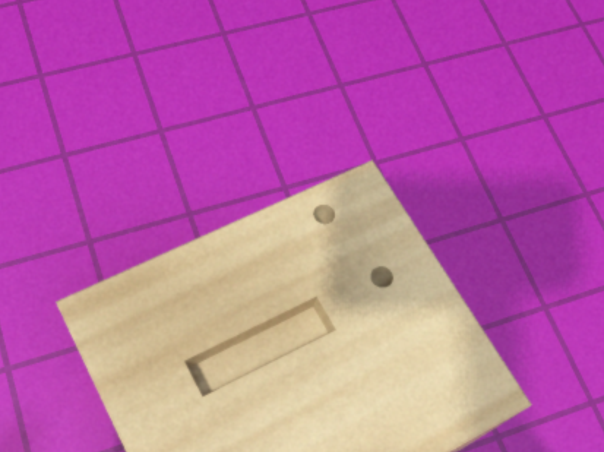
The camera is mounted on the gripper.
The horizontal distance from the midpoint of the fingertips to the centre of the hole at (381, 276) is 2.4 inches.
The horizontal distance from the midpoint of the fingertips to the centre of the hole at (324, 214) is 2.7 inches.
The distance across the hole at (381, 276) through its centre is 0.2 inches.
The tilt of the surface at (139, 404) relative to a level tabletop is 0 deg.
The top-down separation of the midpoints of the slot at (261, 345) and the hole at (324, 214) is 1.4 inches.
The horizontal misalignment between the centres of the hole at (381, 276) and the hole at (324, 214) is 0.8 inches.
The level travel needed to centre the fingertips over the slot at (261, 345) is 1.4 inches.
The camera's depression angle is 63 deg.
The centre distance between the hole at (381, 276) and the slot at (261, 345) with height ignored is 1.2 inches.
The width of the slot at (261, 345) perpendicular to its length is 0.3 inches.
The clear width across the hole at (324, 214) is 0.2 inches.
